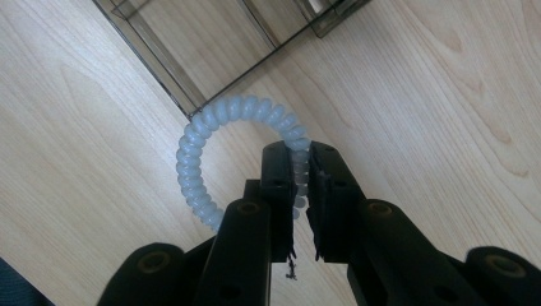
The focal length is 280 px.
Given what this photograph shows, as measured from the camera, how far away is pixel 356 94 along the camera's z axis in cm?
19.5

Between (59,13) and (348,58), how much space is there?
185 mm

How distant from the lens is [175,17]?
17.4cm

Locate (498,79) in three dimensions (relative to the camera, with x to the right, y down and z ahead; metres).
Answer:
(0.167, -0.053, 0.201)

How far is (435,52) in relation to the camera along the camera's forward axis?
193 millimetres

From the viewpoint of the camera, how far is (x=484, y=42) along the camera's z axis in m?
0.19

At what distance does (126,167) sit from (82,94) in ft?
0.18

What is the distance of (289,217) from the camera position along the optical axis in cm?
7.8

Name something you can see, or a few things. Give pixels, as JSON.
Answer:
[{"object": "pale blue coiled ring", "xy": [211, 137]}]

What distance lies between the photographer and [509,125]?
0.21 m

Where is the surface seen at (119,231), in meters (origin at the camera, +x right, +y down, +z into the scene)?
(-0.109, 0.057, 0.200)

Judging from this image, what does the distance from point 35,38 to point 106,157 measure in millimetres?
83

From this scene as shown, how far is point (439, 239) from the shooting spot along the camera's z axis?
22.6cm

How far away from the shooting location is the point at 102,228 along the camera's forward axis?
0.20m

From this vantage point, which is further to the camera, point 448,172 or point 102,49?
point 448,172

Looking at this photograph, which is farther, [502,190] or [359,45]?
[502,190]

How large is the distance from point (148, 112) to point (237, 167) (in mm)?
71

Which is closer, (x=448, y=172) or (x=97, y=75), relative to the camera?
(x=97, y=75)
